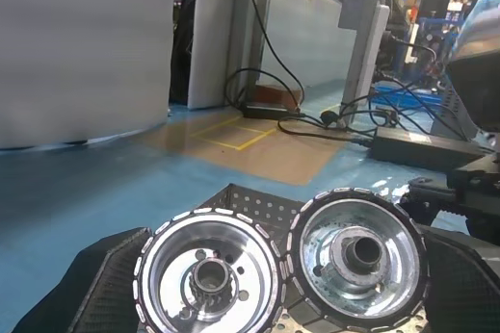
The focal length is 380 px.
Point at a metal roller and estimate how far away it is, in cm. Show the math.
Location: (209, 282)
Opposite edges: (135, 299), (280, 271)
Size in the image = √((280 - 135)² + (299 - 271)²) = 148 px
Actual size ≈ 3.4 cm
Depth = focal length · actual size / size in the image = 380 · 3.4 / 148 = 8.7 cm
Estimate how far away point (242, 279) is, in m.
0.092
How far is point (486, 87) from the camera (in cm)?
15.0
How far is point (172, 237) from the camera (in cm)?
9.1
